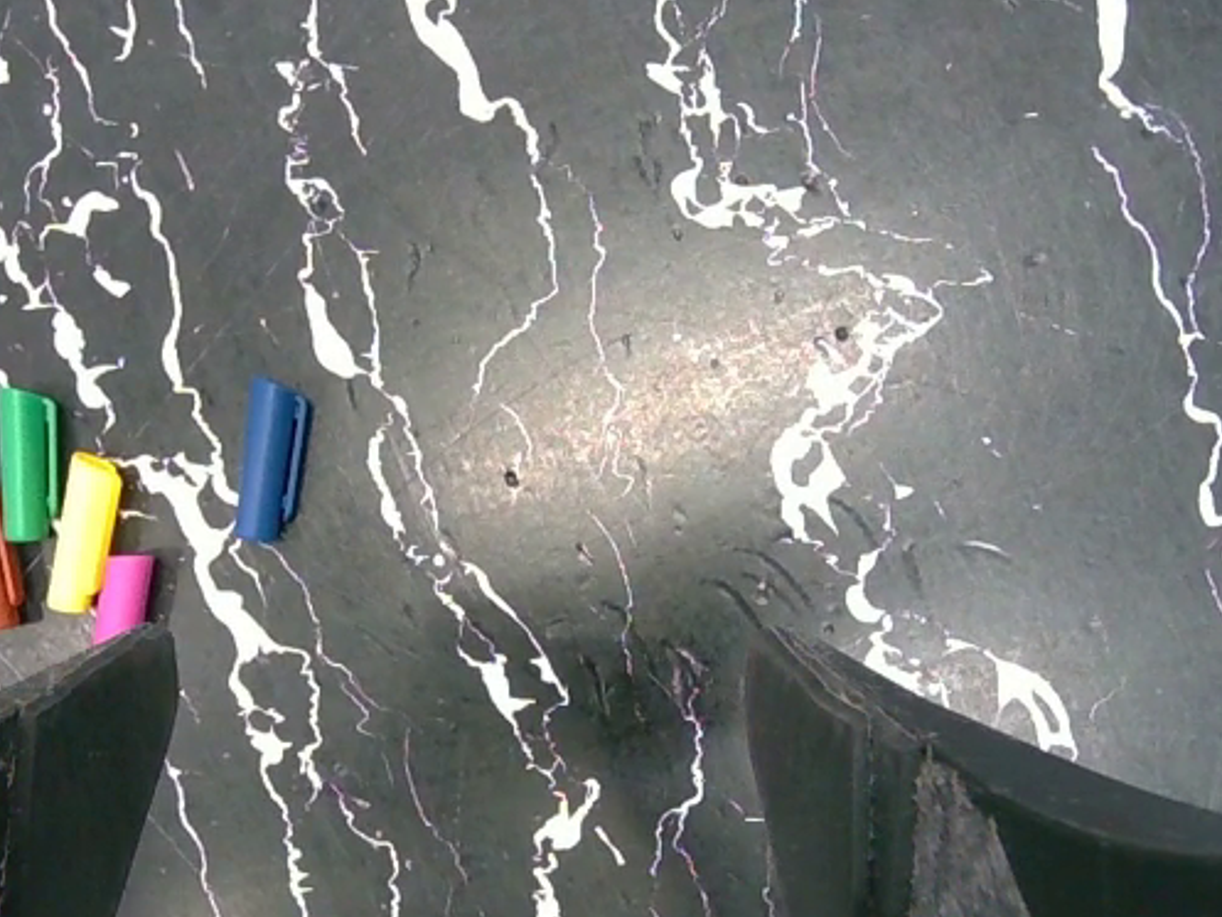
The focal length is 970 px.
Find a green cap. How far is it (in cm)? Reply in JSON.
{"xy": [25, 416], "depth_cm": 25.5}
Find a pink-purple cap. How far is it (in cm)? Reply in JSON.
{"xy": [129, 574], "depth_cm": 25.2}
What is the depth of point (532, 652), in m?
0.245
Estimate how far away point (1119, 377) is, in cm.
22.0
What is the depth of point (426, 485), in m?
0.248
